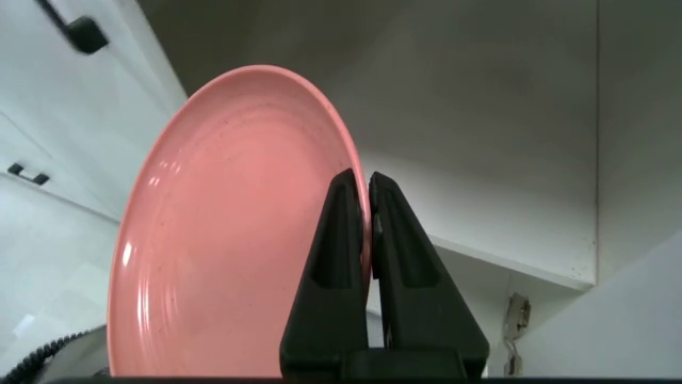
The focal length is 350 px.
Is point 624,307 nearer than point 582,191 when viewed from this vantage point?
Yes

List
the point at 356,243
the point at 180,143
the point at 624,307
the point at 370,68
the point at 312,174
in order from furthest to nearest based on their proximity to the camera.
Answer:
the point at 370,68 > the point at 624,307 > the point at 180,143 > the point at 312,174 > the point at 356,243

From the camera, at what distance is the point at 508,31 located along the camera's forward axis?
0.484 meters

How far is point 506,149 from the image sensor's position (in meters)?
0.371

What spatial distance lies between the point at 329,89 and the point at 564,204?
30.0 cm

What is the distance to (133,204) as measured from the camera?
193 millimetres

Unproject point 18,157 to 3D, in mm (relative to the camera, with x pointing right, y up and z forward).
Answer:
(-642, 71, 702)

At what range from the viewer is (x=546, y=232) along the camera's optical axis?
316 millimetres

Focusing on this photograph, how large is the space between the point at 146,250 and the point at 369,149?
25.9 cm

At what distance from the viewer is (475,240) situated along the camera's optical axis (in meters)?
0.322

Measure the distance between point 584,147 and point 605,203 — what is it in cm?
8.3

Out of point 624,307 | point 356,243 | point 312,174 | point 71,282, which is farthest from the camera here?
point 71,282

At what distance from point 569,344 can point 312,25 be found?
20.68 inches

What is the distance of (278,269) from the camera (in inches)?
6.09

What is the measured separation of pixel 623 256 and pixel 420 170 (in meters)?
0.184

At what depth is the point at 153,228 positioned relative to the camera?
0.195 m

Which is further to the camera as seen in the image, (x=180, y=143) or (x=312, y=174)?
(x=180, y=143)

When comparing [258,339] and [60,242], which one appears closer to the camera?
[258,339]

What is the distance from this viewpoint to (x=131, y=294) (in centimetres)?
19.1

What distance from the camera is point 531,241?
313mm

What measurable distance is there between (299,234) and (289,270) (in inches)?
0.66

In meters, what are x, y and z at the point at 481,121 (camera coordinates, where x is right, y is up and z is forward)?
(0.166, 0.082, 0.399)

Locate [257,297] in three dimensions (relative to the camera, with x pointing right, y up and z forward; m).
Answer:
(-0.036, -0.048, 0.160)
